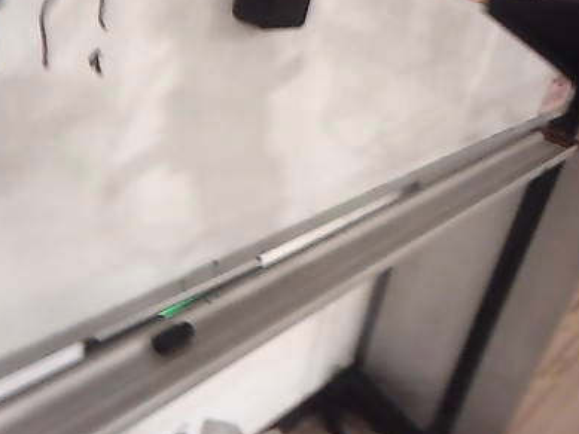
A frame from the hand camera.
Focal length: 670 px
Which lies at the greater depth: point (538,335) or point (288,257)? -> Point (538,335), it's more distant.
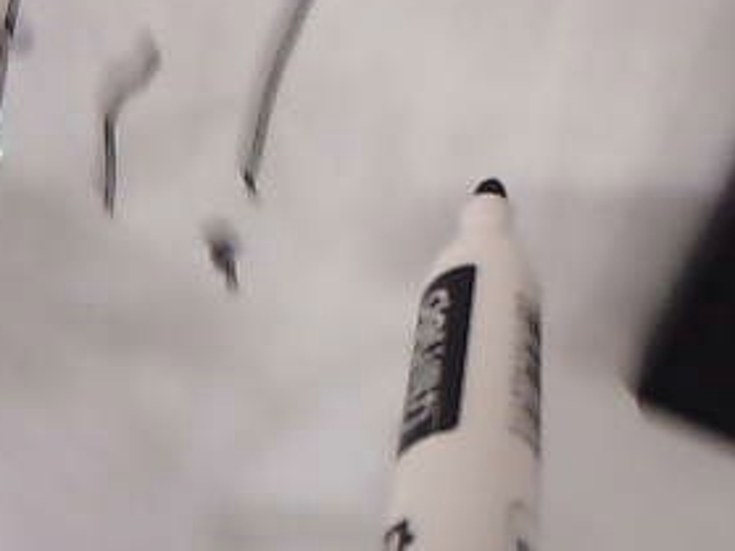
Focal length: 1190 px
Which lies at the greater depth: point (133,32) or point (222,502)? -> Point (222,502), it's more distant.
